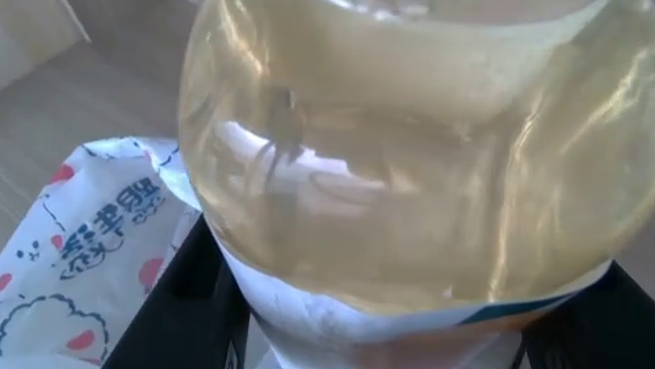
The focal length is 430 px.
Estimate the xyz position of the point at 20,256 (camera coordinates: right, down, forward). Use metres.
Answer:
(-0.186, 0.044, 0.262)

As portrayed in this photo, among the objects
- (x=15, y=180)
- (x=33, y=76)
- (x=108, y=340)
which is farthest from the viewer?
(x=33, y=76)

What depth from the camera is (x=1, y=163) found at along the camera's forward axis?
0.475 metres

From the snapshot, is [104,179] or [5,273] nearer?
[5,273]

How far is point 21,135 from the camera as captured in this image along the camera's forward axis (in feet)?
1.651

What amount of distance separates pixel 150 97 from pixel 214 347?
0.521m

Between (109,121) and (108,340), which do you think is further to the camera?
(109,121)

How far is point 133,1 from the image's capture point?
2.003ft

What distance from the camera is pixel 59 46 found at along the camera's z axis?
579mm

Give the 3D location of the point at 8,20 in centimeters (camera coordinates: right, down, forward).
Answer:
(-38.3, -19.8, 52.1)

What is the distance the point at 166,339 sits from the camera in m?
0.072

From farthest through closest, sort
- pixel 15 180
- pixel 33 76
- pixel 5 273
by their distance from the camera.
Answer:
1. pixel 33 76
2. pixel 15 180
3. pixel 5 273

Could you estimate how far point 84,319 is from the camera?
0.329m

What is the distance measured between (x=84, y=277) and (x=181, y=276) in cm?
30.8

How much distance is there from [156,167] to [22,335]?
0.506 ft

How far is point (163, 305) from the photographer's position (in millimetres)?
78

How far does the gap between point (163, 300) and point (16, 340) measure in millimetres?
313

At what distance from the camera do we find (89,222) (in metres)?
0.354

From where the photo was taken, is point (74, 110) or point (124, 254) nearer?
point (124, 254)

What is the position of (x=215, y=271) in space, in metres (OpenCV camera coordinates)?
(-0.022, 0.018, 0.087)

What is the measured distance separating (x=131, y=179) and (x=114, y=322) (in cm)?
11.6

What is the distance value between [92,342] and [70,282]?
4.9 cm

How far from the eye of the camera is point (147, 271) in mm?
360
